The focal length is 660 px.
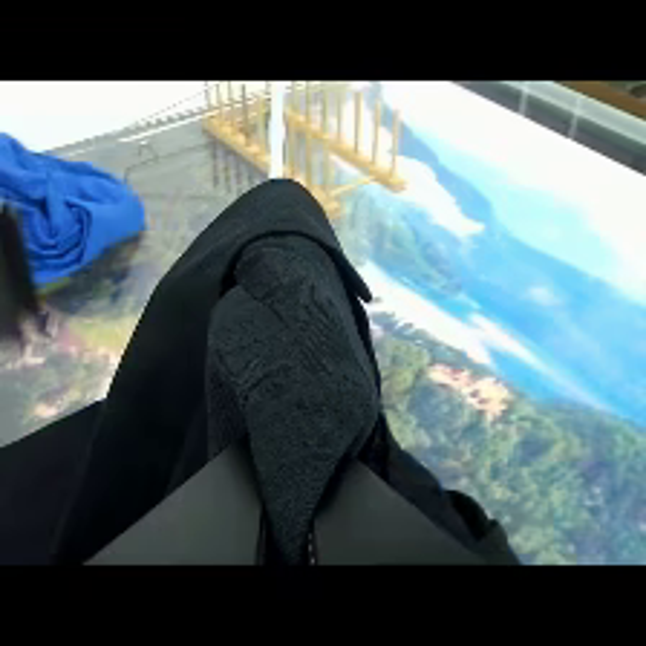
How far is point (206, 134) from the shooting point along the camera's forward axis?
105.5 centimetres

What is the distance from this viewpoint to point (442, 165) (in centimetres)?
94.1

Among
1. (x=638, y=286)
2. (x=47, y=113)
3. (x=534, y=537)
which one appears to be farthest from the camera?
(x=47, y=113)

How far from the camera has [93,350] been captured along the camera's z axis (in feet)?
2.202

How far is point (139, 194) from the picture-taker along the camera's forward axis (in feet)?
3.003

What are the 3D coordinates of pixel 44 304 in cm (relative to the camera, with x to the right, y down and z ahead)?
(-26.2, -6.1, 73.6)

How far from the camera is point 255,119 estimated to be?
106.1cm

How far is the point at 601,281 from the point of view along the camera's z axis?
28.29 inches

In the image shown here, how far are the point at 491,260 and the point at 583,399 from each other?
0.227 meters

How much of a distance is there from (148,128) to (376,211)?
449 mm

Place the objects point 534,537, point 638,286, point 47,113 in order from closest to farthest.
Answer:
point 534,537 < point 638,286 < point 47,113

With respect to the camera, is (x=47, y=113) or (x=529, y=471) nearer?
(x=529, y=471)

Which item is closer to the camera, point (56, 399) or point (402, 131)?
point (56, 399)

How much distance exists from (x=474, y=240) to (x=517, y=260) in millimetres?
61

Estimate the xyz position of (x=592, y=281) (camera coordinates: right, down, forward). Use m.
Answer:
(0.339, -0.085, 0.720)

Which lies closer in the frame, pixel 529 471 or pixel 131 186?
pixel 529 471

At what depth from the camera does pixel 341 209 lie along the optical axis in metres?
0.861

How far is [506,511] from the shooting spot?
1.657ft

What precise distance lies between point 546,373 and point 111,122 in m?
0.799

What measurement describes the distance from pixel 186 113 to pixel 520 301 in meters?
0.681

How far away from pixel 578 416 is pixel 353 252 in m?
0.325

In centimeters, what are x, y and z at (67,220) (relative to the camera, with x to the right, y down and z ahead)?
(-24.6, -16.0, 76.5)

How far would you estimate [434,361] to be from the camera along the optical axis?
0.636m
